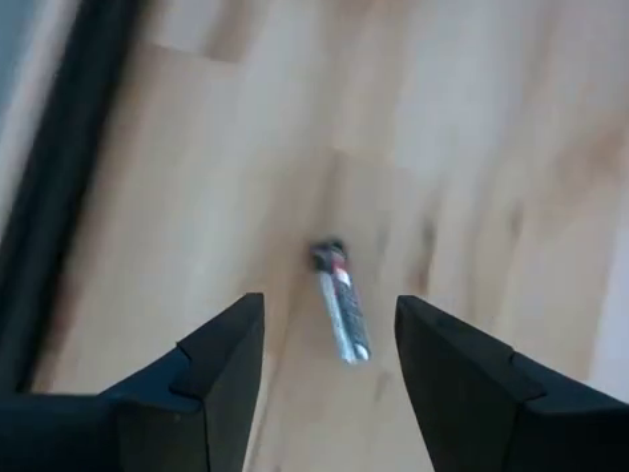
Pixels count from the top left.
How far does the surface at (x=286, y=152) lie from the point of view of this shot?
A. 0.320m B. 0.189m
B.
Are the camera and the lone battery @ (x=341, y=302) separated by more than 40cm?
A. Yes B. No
B.
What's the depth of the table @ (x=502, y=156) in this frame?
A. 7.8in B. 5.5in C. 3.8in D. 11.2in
A.
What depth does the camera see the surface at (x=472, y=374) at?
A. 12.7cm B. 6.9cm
B.
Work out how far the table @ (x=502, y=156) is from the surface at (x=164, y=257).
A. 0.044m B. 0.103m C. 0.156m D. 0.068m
C.
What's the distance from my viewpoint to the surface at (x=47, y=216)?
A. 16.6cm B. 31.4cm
A.
